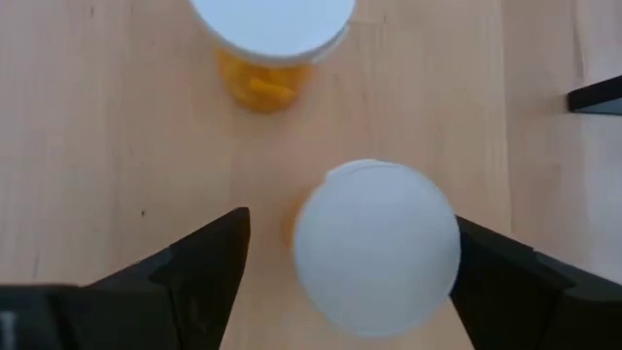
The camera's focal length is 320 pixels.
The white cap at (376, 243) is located 36 mm from the end effector's fingertips.
